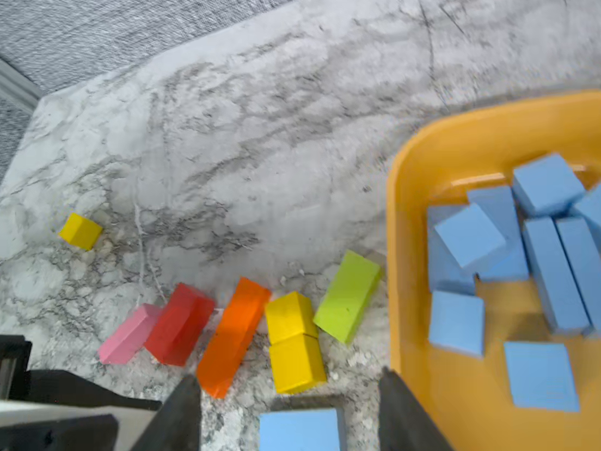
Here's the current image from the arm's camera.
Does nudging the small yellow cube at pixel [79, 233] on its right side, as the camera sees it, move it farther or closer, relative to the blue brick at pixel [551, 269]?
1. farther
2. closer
1
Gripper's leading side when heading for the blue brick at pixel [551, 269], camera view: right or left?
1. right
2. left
1
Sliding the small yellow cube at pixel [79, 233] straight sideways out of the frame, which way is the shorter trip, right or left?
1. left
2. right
1
